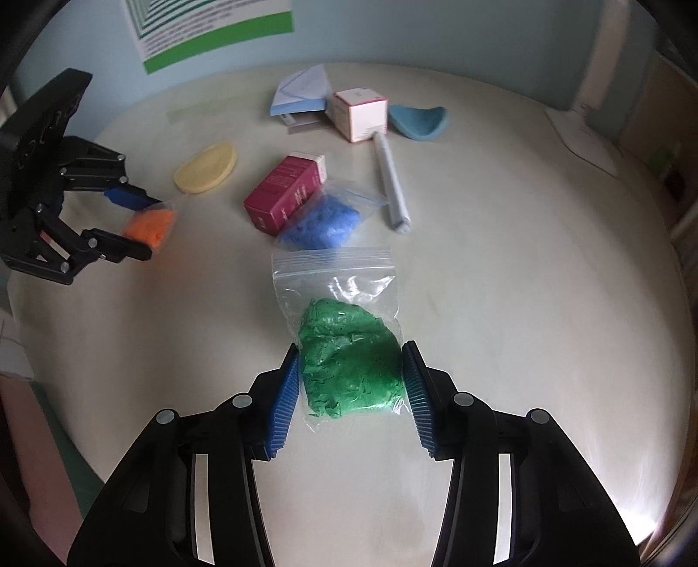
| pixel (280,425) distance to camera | 7.5 centimetres |
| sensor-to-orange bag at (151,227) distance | 14.8 centimetres |
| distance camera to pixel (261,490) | 10.9 centimetres |
